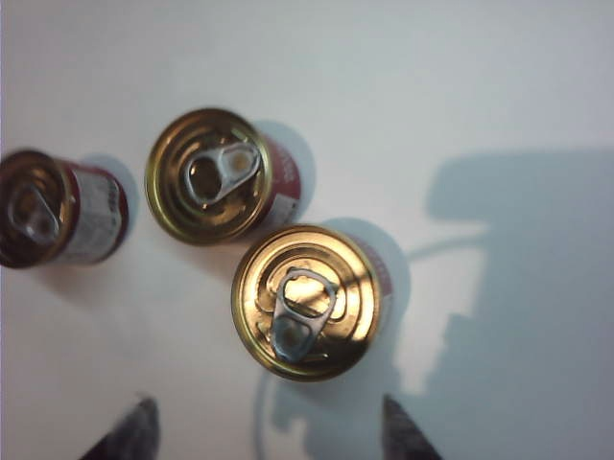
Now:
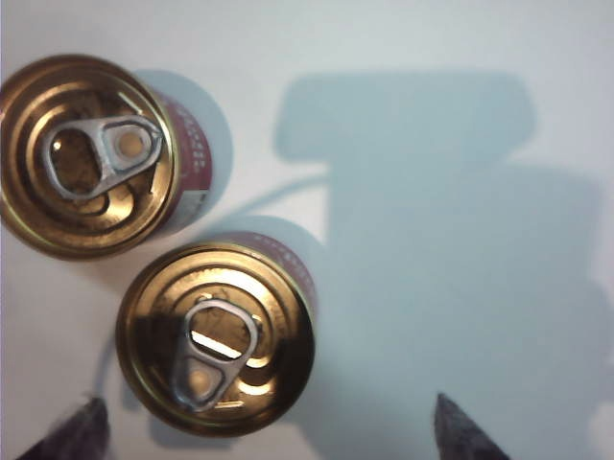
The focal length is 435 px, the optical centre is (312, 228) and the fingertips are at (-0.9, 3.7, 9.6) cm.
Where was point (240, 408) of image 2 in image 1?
[323, 360]
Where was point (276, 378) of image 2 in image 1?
[350, 334]
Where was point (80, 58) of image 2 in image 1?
[208, 110]
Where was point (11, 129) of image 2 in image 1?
[166, 161]
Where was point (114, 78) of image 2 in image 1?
[229, 120]
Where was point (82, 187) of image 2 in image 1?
[208, 194]
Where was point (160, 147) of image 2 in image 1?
[259, 162]
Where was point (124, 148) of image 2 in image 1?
[235, 165]
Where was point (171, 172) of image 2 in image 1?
[265, 179]
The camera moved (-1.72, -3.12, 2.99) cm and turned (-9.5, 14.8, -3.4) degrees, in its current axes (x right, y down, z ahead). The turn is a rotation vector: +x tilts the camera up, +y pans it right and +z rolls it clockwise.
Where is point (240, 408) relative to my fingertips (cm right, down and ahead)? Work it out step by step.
In image 1: (323, 360)
Lens distortion: small
Corrected for the turn = (323, 360) rotated by (9.5, -14.8, 3.4) degrees = (204, 284)
Disparity in y = 284 - 408 = -124 px
Pixels from centre = 284 - 228 = 56 px
Depth = (focal length × move down - pixels from centre × move ahead) / disparity = (435 × (-3.12) - 56 × 2.99) / (-124) = (-1357.2 - 167.44) / (-124) = -1524.64 / (-124) = 12.3 cm
Right of the camera = (x - centre x) × depth / focal length = (240 - 312) × 12.3 / 435 = -2.0 cm
Down from the camera = (y - centre y) × depth / focal length = (408 - 228) × 12.3 / 435 = 5.1 cm
Offset = (right, down, depth) - fingertips = (-2.0, 5.1, 12.3) - (-0.9, 3.7, 9.6) = (-1.1, 1.4, 2.7) cm
Between the fingers? no
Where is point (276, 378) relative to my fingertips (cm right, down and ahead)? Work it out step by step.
In image 1: (350, 334)
Lens distortion: small
Corrected for the turn = (350, 334) rotated by (9.5, -14.8, 3.4) degrees = (233, 259)
Disparity in y = 259 - 378 = -119 px
Pixels from centre = 259 - 228 = 31 px
Depth = (focal length × move down - pixels from centre × move ahead) / disparity = (435 × (-3.12) - 31 × 2.99) / (-119) = (-1357.2 - 92.69) / (-119) = -1449.89 / (-119) = 12.2 cm
Right of the camera = (x - centre x) × depth / focal length = (276 - 312) × 12.2 / 435 = -1.0 cm
Down from the camera = (y - centre y) × depth / focal length = (378 - 228) × 12.2 / 435 = 4.2 cm
Offset = (right, down, depth) - fingertips = (-1.0, 4.2, 12.2) - (-0.9, 3.7, 9.6) = (-0.1, 0.5, 2.6) cm
Between the fingers? no
